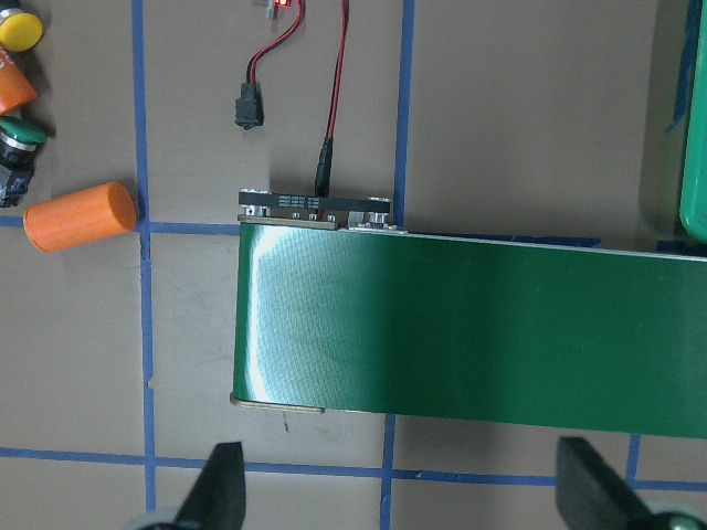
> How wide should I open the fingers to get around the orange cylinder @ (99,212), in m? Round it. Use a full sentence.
The orange cylinder @ (99,212) measures 0.04 m across.
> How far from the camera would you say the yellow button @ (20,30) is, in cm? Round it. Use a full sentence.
From the lens, the yellow button @ (20,30) is about 44 cm away.
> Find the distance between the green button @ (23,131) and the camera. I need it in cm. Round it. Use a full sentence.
In camera coordinates, the green button @ (23,131) has a depth of 45 cm.
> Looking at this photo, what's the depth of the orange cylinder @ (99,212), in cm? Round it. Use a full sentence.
The z-distance from the camera to the orange cylinder @ (99,212) is 44 cm.
